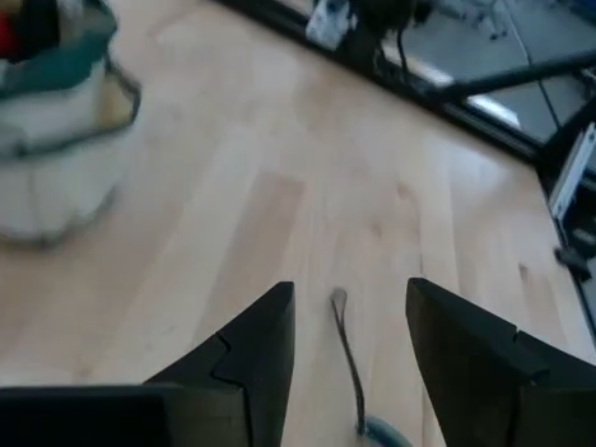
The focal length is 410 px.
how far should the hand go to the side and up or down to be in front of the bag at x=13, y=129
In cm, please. Left 15.0 cm; up 3.1 cm
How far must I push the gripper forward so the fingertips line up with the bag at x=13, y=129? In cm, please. 9.9 cm
